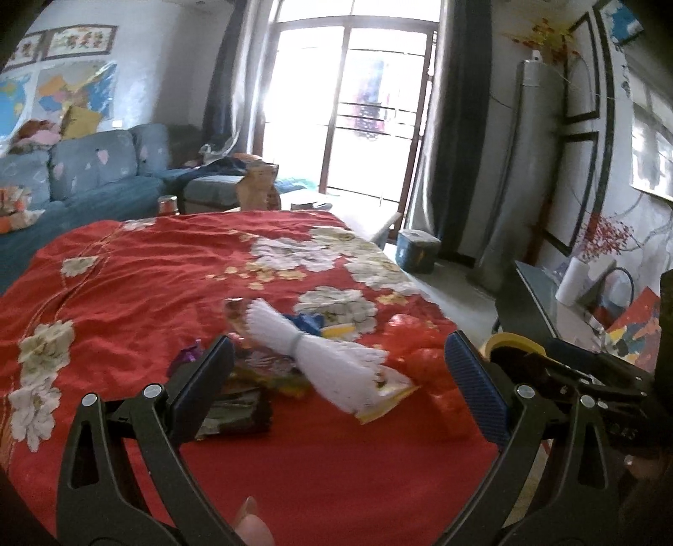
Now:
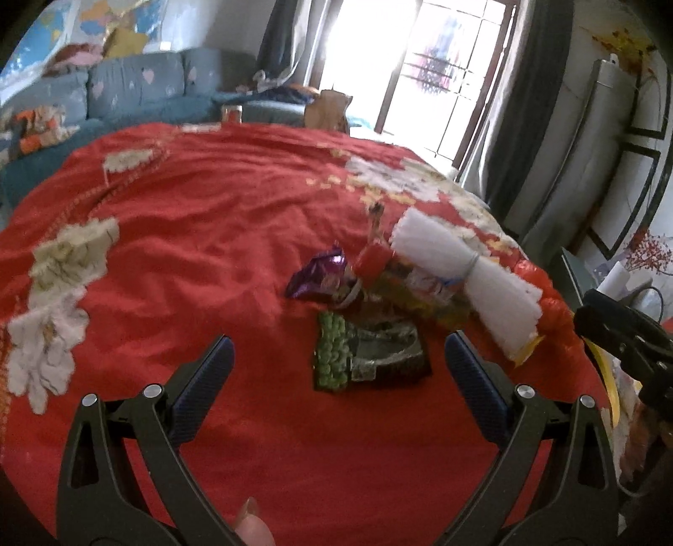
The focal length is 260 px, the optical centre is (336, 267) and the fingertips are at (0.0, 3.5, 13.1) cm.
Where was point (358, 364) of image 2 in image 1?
[208, 422]
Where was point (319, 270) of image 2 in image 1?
[186, 359]
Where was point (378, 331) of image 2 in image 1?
[229, 400]
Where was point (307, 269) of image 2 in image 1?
[178, 359]
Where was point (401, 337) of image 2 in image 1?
[244, 404]
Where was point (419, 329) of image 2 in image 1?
[263, 396]
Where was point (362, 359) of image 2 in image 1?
[211, 419]
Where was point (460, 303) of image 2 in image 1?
[298, 374]
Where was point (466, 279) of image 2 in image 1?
[294, 355]
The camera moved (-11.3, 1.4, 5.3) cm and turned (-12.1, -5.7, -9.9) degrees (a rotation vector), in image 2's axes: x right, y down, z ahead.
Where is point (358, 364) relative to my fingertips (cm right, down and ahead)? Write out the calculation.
In image 1: (208, 422)
Lens distortion: too large to triangulate
Depth by eye: about 13.6 cm
Right of the camera: about 1.2 cm
Down from the camera: about 5.4 cm
Offset = (right, down, depth) - fingertips = (1.2, 5.4, 13.6) - (0.0, 3.5, 13.1) = (1.2, 1.9, 0.5) cm
Would closing now pinch that exact spot? no
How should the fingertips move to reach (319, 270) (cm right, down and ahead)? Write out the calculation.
In image 1: (186, 359)
Lens distortion: too large to triangulate
Depth by eye: about 16.9 cm
Right of the camera = (x - centre x) * depth / focal length = (319 - 336) * 16.9 / 260 = -1.1 cm
Down from the camera = (y - centre y) * depth / focal length = (270 - 267) * 16.9 / 260 = 0.2 cm
Offset = (right, down, depth) - fingertips = (-1.1, 0.2, 16.9) - (0.0, 3.5, 13.1) = (-1.1, -3.3, 3.8) cm
Would closing now pinch that exact spot? no
